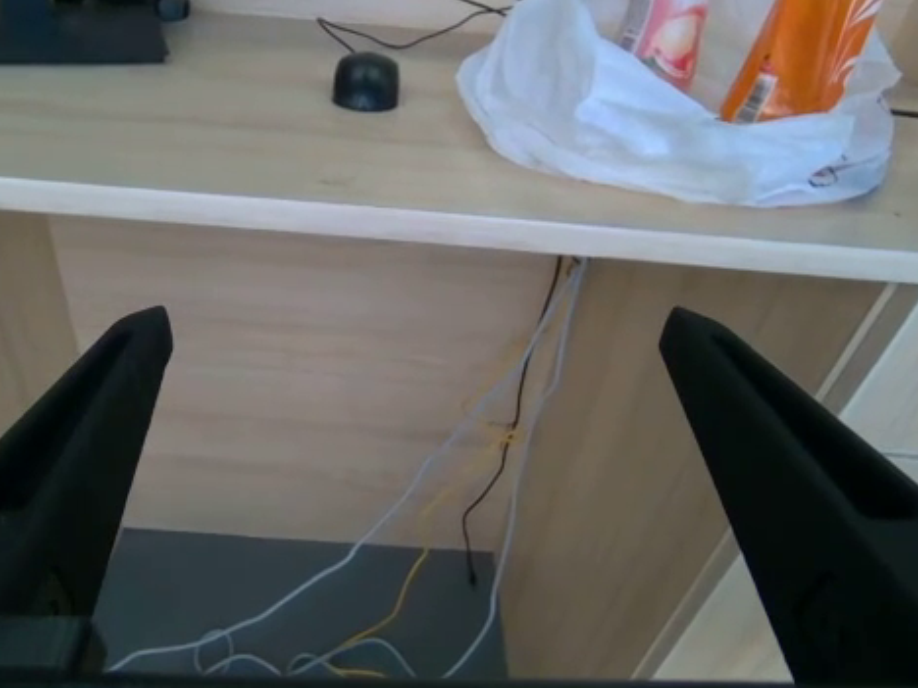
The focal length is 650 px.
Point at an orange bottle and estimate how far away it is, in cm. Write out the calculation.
Location: (820, 18)
Endpoints: (760, 33), (849, 74)
Apparent size = sqrt((849 - 760)**2 + (74 - 33)**2) = 98 px
True size ~ 6.3 cm
Distance from the camera = focal length * true size / apparent size = 650 * 6.3 / 98 = 41.8 cm
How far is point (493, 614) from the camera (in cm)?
121.1
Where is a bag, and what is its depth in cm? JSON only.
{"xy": [573, 108], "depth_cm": 34.7}
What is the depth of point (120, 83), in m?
0.50
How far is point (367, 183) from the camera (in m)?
0.38
